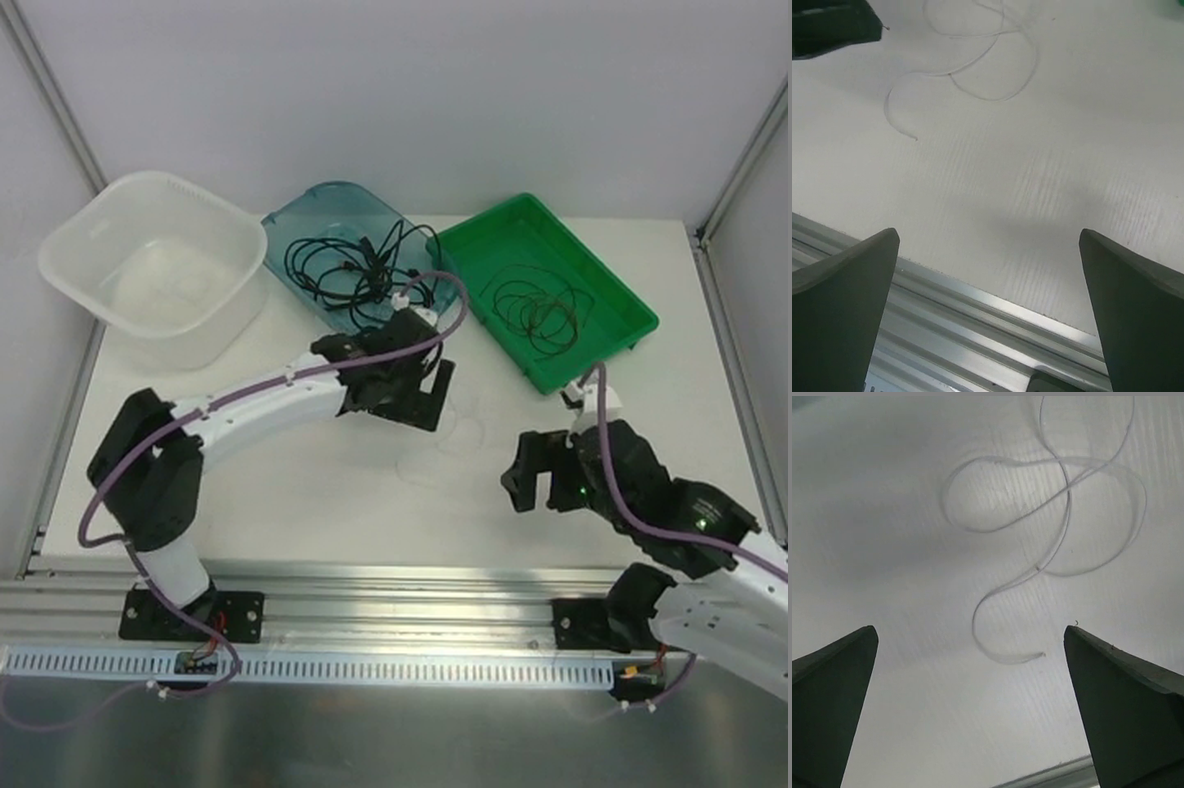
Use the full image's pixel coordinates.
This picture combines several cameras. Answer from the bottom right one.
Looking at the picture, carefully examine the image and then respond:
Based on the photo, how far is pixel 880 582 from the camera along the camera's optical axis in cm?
22.7

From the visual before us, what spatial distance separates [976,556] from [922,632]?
0.235 ft

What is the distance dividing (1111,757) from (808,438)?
231mm

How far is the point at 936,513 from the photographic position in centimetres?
21.7

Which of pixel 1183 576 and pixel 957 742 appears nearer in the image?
pixel 1183 576

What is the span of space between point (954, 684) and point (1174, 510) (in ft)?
0.693

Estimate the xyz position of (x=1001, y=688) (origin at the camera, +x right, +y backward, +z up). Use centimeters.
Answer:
(1.1, -26.6, -8.1)

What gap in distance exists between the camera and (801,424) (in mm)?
191

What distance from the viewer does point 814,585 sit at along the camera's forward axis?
22.2 cm

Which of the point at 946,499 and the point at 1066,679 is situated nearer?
the point at 946,499

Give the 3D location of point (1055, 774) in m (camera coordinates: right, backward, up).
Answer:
(0.064, -0.305, -0.175)

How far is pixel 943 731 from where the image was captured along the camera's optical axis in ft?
0.897

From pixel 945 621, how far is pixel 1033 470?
12.4cm

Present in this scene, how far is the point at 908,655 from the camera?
24.8cm

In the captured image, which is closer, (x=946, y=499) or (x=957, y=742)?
(x=946, y=499)

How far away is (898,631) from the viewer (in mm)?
240

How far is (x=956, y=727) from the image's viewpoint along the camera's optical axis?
27.4 centimetres
